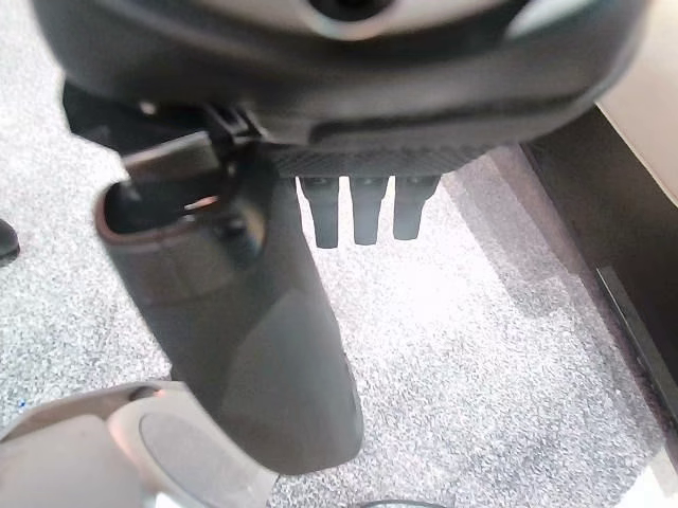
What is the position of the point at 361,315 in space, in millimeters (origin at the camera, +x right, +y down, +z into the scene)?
(34, 79, 483)

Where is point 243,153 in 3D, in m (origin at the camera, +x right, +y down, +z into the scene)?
(-0.019, -0.022, 0.064)

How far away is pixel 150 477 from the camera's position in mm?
148

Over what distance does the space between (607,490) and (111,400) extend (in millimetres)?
636

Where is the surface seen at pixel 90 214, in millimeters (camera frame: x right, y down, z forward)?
(-384, -77, 493)

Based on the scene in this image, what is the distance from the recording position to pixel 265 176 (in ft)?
0.225

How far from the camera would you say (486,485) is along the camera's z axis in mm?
434

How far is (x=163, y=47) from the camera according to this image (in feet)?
0.147

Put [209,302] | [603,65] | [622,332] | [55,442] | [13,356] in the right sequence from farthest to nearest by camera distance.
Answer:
[622,332]
[13,356]
[55,442]
[209,302]
[603,65]

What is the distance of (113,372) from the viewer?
1.379 ft

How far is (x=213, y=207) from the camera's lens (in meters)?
0.063

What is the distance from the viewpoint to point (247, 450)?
0.103 m

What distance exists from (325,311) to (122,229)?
55 mm

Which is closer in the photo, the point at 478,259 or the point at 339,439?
the point at 339,439

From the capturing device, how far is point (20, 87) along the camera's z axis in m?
0.547

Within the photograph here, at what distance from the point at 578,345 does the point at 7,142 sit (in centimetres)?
99.1

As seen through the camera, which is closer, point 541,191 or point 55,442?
point 55,442

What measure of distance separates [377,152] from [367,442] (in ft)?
1.468

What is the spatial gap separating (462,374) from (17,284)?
65.9 cm

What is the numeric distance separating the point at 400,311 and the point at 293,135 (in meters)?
0.459

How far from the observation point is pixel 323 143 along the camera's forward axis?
0.194 feet

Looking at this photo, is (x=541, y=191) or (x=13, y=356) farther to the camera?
(x=541, y=191)

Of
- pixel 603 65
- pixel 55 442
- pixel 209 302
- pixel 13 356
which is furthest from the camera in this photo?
pixel 13 356
